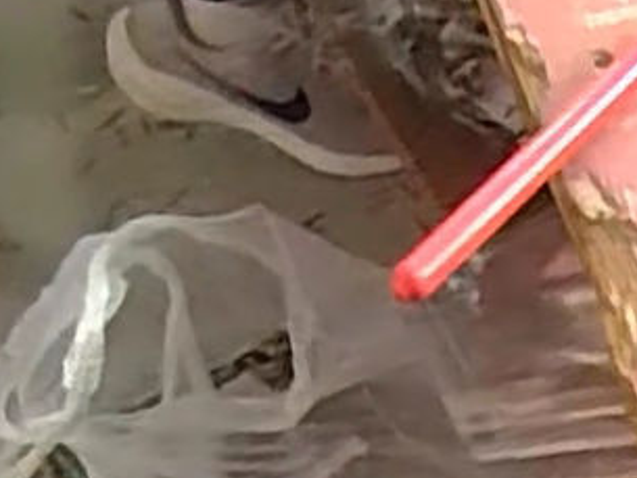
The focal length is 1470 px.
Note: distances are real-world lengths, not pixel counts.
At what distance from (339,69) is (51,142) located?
26.3 cm

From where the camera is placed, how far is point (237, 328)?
0.846 m

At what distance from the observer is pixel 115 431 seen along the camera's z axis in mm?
699

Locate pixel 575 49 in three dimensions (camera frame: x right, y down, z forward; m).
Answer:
(0.063, -0.046, 0.355)

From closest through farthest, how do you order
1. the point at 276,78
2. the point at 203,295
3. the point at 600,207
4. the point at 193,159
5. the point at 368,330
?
the point at 600,207, the point at 368,330, the point at 203,295, the point at 276,78, the point at 193,159

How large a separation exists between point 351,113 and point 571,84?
63.5 cm

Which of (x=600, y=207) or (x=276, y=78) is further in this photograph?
(x=276, y=78)

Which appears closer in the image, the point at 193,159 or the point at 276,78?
the point at 276,78

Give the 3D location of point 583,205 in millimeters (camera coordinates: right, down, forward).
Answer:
(59, -7, 325)

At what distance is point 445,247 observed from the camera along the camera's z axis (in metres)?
0.305

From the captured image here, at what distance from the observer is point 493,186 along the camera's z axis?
31.3cm

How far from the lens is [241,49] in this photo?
979mm

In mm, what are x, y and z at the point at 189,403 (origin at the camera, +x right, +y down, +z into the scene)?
(-60, 77, 695)

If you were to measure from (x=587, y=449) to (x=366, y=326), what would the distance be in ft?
0.400

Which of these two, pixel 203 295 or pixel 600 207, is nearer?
pixel 600 207

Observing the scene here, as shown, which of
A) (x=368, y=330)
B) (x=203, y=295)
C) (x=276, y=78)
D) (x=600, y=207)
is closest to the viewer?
(x=600, y=207)

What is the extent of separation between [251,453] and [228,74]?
1.175 ft

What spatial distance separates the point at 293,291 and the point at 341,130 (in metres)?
0.370

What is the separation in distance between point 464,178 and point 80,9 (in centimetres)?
38.0

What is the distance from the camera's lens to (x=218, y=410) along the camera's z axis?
693 millimetres

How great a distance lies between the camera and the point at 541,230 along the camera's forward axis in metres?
0.661

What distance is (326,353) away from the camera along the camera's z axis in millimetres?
653

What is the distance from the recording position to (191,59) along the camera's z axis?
1.012m
